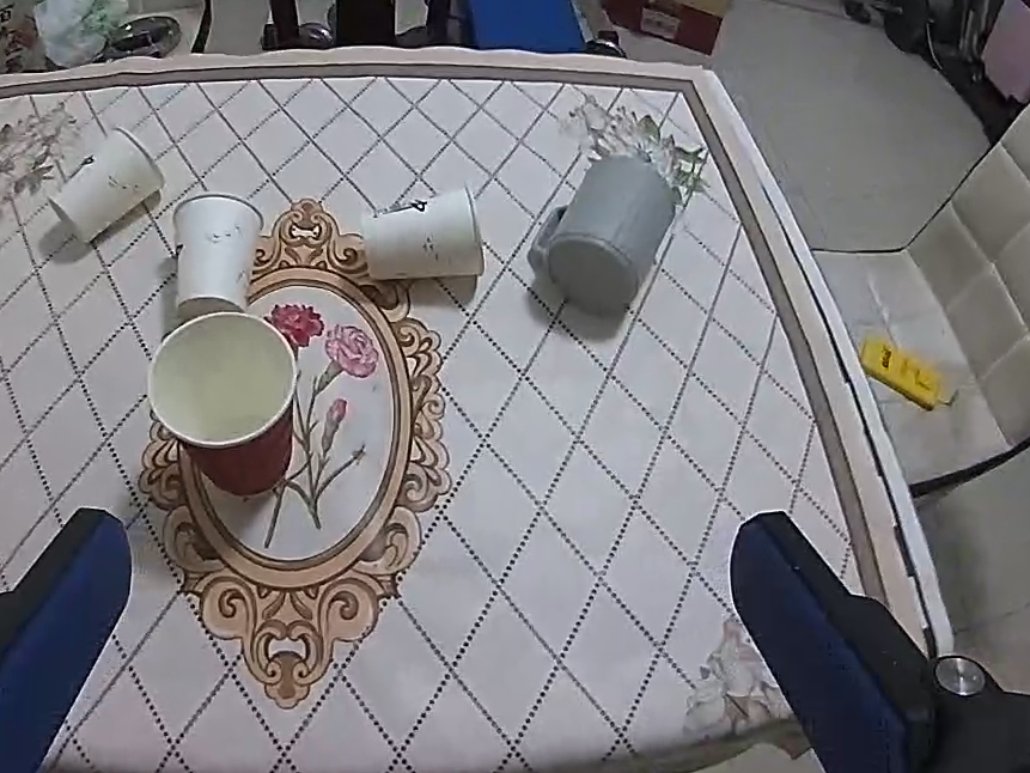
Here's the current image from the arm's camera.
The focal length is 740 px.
Suppose the frame gets spun around a half turn. Would the grey mug then be to the left or right of the red paper cup at (x=225, y=371)? Return JSON. Answer: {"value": "left"}
With pixel rows counted downward from the top edge, which has the larger row number, the white paper cup at (x=218, y=231) or the red paper cup at (x=225, y=371)? Return JSON. Answer: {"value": "the red paper cup"}
If the red paper cup at (x=225, y=371) and the grey mug were swept rightward together in the camera's view, which of the grey mug or the red paper cup at (x=225, y=371) would be at the back, liable to be bumped from behind? Return JSON. Answer: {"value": "the red paper cup"}
Which has less clearance from the photo's bottom edge, the red paper cup at (x=225, y=371) or the grey mug? Return JSON. Answer: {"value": "the red paper cup"}
